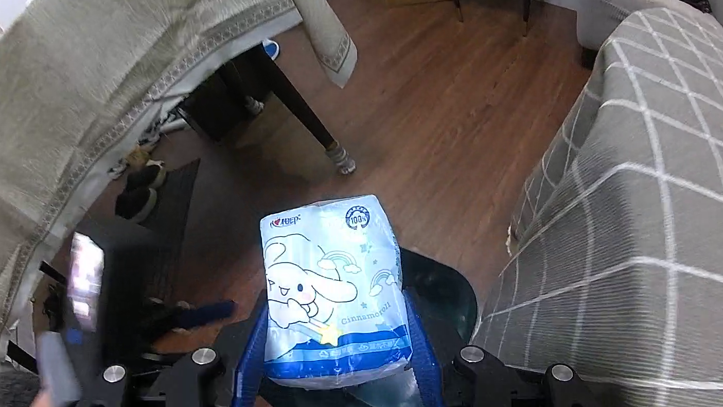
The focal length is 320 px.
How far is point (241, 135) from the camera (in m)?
1.092
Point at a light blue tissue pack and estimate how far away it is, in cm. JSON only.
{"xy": [336, 331], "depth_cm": 10.0}
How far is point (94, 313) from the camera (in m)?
0.105
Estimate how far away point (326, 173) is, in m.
0.842
